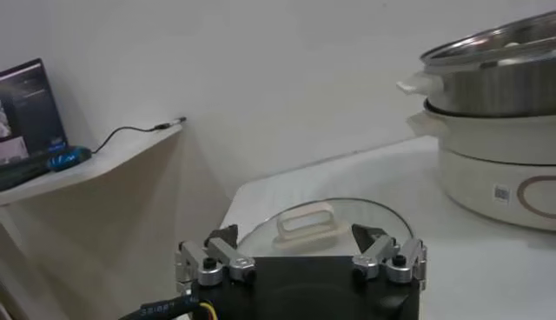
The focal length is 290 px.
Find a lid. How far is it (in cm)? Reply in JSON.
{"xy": [309, 230], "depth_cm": 42.2}
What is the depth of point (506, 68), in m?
0.283
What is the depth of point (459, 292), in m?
0.295
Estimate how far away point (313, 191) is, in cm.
61.5
